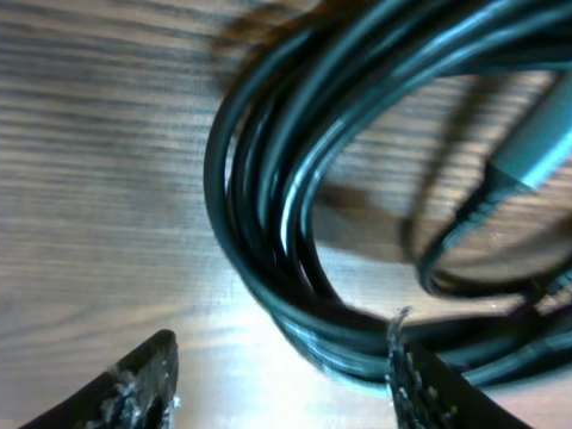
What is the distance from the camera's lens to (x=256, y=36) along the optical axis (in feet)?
0.233

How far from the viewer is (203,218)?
0.105 meters

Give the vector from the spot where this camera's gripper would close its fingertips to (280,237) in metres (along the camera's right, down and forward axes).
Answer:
(-0.001, -0.028, -0.002)

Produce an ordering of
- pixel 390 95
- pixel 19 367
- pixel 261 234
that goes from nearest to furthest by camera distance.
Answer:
pixel 390 95, pixel 261 234, pixel 19 367

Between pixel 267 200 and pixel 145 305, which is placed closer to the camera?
pixel 267 200

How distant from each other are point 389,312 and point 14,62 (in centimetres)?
13.3

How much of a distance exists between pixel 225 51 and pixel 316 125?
2.2 centimetres

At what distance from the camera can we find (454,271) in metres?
0.127

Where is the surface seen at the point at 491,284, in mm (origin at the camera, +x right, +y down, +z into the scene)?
(71, 24, 133)

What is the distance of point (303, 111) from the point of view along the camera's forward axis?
76mm

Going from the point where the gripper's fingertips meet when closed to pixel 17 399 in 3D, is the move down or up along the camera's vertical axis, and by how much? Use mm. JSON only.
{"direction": "down", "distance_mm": 61}

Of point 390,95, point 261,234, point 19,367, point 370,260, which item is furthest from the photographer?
point 19,367

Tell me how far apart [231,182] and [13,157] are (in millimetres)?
51

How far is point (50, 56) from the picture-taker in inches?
2.86

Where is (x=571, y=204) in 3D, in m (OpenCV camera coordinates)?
(0.079, -0.003, 0.105)

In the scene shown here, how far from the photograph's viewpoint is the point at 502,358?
10.8cm

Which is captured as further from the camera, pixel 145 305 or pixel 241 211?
pixel 145 305

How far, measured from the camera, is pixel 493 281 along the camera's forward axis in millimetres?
132

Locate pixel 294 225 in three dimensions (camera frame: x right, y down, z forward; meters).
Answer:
(0.002, 0.003, 0.092)

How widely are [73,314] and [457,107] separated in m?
0.139

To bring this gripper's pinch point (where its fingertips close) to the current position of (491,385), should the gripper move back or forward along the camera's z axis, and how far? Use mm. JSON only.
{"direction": "forward", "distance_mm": 17}

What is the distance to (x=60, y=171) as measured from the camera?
92 mm

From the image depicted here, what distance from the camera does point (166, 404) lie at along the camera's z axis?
87 millimetres

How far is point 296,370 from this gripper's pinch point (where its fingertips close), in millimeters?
93

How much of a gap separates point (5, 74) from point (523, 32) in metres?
0.096

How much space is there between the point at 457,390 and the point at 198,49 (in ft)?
0.250

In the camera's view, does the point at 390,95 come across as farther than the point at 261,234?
No
